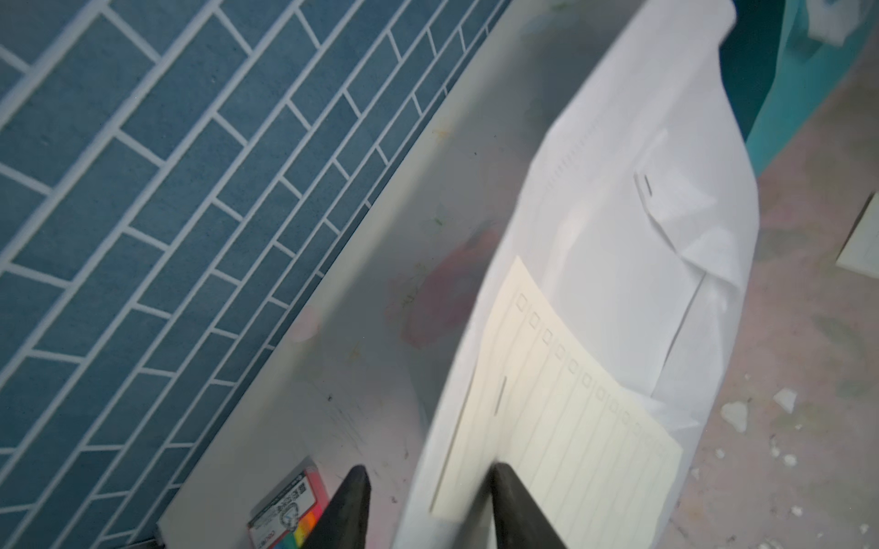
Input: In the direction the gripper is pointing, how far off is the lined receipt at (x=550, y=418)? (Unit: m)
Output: It's 0.018 meters.
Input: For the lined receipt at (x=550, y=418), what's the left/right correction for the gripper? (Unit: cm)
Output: 4.4 centimeters right.
